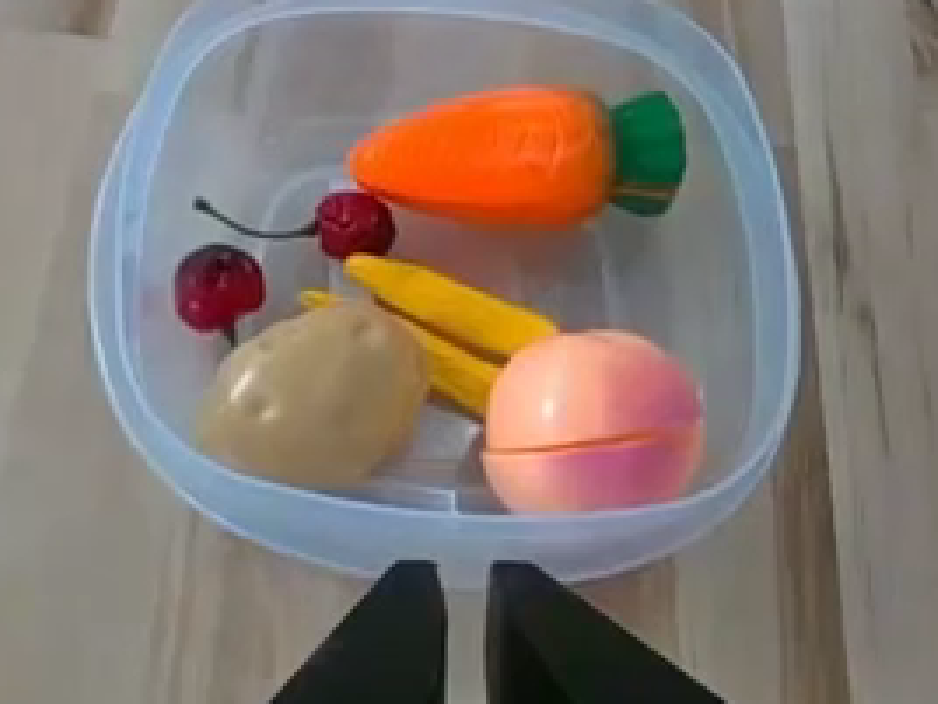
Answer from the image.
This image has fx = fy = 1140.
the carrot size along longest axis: 9.1 centimeters.
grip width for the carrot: 3.6 centimeters.
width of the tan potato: 4.8 centimeters.
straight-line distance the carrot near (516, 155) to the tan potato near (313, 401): 9.1 centimeters.
